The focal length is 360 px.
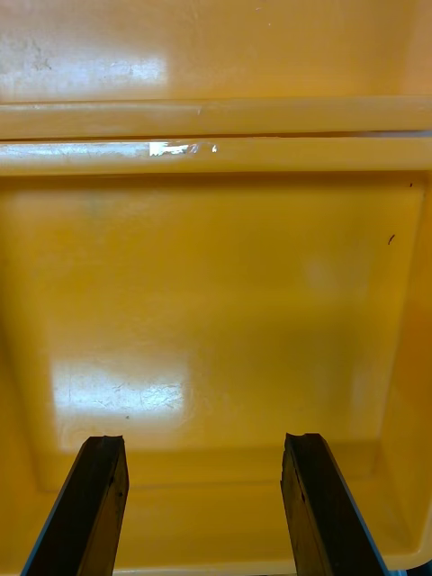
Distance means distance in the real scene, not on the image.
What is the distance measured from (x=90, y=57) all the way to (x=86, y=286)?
145 mm

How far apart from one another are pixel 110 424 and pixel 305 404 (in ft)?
0.534

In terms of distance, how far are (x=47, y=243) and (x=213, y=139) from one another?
0.467 feet

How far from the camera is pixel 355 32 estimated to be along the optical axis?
0.677 ft

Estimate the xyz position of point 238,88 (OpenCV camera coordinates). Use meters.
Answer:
(0.019, -0.116, 0.214)

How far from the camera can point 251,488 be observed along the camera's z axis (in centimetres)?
31.5

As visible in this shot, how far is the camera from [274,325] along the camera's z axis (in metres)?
0.267

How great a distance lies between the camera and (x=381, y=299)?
26.3cm

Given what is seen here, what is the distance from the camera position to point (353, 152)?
167 millimetres

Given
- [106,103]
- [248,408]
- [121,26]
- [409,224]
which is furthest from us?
[248,408]

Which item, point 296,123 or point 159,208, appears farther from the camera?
point 159,208

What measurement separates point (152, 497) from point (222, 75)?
0.334 metres

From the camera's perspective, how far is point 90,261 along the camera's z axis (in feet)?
0.806

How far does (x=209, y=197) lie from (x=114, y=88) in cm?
8.7

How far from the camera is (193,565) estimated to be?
26.5 centimetres

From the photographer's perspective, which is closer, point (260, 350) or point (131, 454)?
point (260, 350)

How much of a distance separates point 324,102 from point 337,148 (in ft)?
0.071

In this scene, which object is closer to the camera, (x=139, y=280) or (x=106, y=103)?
(x=106, y=103)

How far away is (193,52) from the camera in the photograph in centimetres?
20.7

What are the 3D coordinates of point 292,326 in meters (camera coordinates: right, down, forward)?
(0.064, 0.036, 0.268)

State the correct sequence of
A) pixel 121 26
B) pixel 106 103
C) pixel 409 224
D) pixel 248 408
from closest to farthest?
pixel 106 103, pixel 121 26, pixel 409 224, pixel 248 408

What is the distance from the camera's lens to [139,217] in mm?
237

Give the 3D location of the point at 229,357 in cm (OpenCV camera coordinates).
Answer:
(1.7, 6.1, 27.5)
